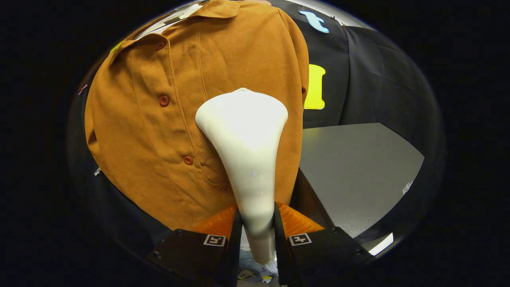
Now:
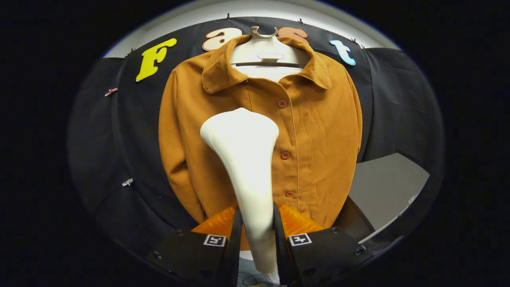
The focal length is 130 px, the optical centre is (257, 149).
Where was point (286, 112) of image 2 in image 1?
[163, 51]
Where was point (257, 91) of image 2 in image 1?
[144, 46]
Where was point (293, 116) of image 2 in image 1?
[170, 53]
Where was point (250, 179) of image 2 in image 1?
moved
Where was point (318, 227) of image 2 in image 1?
on the gripper
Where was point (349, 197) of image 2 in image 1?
[300, 169]
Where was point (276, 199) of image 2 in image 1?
[175, 170]
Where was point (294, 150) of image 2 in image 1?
[173, 94]
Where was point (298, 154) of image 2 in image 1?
[180, 99]
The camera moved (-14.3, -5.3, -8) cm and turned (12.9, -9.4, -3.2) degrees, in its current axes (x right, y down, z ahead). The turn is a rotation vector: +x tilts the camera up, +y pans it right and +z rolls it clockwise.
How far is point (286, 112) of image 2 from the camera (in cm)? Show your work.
In image 1: (163, 51)
Lens distortion: too large to triangulate
Depth by eye ≈ 20.7 cm
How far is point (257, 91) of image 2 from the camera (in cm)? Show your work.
In image 1: (144, 46)
Lens distortion: too large to triangulate
Depth by eye ≈ 18.7 cm
